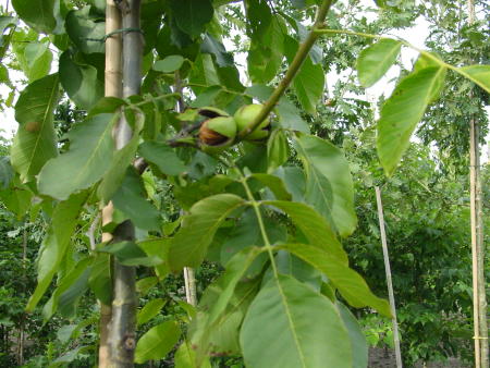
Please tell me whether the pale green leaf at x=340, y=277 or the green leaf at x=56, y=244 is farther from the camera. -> the green leaf
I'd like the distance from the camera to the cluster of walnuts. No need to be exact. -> 0.89 meters or so.
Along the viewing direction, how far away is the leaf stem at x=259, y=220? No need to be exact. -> It's 0.85 meters away.
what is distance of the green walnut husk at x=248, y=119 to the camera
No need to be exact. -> Roughly 0.90 meters.
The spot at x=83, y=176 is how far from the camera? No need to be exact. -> I'd estimate 0.86 meters.
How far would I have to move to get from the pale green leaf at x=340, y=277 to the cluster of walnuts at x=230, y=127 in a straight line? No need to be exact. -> 0.22 meters
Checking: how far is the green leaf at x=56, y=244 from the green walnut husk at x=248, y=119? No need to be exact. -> That's roughly 0.27 meters.
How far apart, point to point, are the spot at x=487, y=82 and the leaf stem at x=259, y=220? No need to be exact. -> Close to 0.27 meters.
